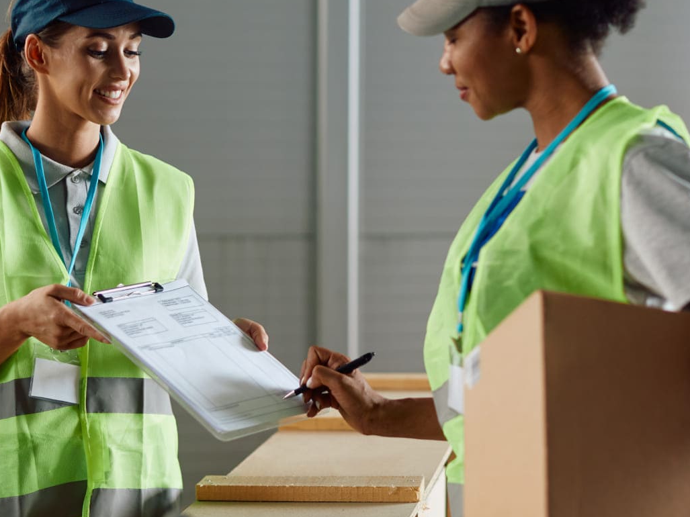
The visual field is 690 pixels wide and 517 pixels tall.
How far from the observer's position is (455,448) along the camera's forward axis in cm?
129

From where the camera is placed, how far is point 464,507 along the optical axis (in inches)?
46.1

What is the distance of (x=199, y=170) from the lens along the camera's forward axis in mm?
4004

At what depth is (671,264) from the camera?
0.98 meters

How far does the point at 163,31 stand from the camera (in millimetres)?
1784

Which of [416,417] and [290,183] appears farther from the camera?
[290,183]

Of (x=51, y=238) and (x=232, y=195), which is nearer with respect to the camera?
(x=51, y=238)

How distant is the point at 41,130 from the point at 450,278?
864mm

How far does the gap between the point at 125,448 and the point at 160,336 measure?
0.93 feet

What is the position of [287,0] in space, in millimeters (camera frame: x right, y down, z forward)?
(-232, -1057, 3969)

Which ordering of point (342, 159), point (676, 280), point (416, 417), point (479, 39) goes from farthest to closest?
1. point (342, 159)
2. point (416, 417)
3. point (479, 39)
4. point (676, 280)

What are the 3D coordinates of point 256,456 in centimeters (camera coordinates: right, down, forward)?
(-19, 43, 213)

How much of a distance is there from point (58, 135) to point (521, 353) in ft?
3.59

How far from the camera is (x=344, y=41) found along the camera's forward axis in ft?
13.0

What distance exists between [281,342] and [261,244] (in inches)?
16.6

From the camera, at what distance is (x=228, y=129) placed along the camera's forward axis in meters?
3.99

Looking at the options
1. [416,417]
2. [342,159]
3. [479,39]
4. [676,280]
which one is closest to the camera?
[676,280]

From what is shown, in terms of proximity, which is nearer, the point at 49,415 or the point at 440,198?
the point at 49,415

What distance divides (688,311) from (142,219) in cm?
106

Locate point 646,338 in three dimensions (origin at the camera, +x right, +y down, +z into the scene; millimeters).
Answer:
(316, 84, 979)

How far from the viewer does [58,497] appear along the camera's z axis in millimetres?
1667

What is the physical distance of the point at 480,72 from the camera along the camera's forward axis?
1.25 m

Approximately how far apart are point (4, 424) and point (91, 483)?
0.17 metres
